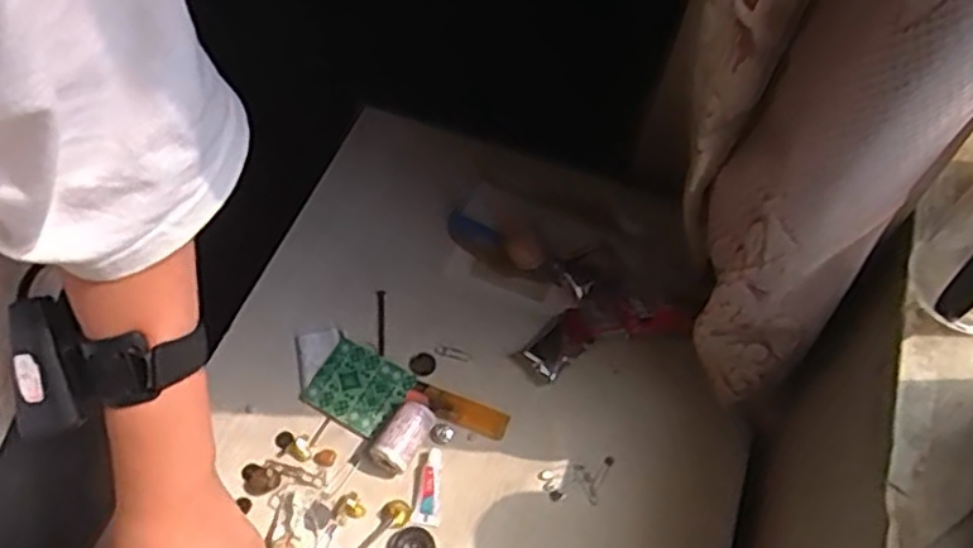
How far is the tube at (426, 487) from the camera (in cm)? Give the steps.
Edges: (437, 448), (424, 526)
True size ≈ 5.5 cm
Size in pixels = √((437 - 424)² + (526 - 448)²) = 79 px
Focal length ≈ 830 px
Depth = focal length × true size / size in pixels = 830 × 5.5 / 79 = 57.8 cm
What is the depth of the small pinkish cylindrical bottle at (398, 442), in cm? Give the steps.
Edges: (424, 404), (382, 467)
True size ≈ 5.3 cm
Size in pixels = √((424 - 382)² + (467 - 404)²) = 76 px
Depth = focal length × true size / size in pixels = 830 × 5.3 / 76 = 57.9 cm
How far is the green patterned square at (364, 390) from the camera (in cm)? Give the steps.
Edges: (298, 338), (402, 403)
True size ≈ 9.0 cm
Size in pixels = √((402 - 298)² + (403 - 338)²) = 123 px
Depth = focal length × true size / size in pixels = 830 × 9.0 / 123 = 60.7 cm
